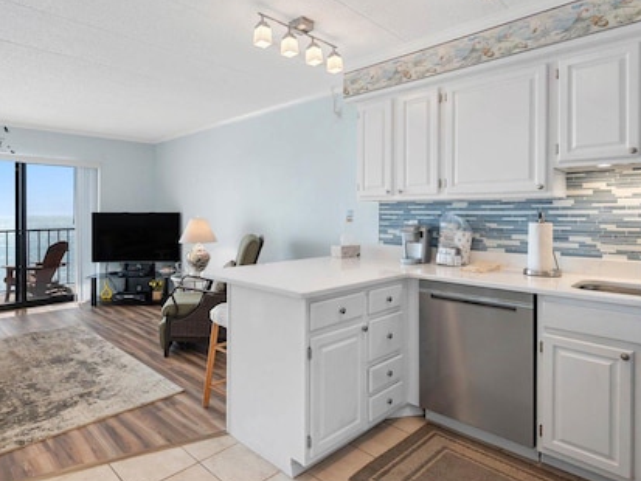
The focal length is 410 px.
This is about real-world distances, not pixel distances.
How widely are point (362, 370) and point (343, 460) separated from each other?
46 centimetres

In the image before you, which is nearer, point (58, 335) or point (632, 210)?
point (632, 210)

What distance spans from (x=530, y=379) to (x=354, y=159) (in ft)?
6.71

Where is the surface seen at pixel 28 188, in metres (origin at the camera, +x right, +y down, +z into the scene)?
(-3.97, -0.71, 5.15)

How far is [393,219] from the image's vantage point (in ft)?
10.8

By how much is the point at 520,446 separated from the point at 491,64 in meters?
2.10

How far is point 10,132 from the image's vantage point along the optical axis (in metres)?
4.81

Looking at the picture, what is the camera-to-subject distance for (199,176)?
17.7 ft

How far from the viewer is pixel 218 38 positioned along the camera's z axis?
2.55 m

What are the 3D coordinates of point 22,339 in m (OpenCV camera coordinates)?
(-3.06, 1.00, 4.00)

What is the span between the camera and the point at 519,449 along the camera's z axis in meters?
2.33

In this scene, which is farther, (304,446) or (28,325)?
(28,325)

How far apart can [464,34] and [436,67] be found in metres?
0.24

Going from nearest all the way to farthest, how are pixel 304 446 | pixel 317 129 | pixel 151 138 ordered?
pixel 304 446, pixel 317 129, pixel 151 138

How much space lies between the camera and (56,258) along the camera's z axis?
5494 mm

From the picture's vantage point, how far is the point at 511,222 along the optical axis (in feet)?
8.99

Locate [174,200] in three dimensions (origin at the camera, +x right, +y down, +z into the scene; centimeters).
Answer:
(-220, -60, 589)

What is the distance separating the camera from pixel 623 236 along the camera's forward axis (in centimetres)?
237

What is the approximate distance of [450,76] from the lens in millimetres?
2588

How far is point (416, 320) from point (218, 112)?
10.6 feet

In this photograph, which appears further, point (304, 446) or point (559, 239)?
point (559, 239)

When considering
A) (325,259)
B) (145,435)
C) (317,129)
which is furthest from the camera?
(317,129)

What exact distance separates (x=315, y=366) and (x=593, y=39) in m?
2.14
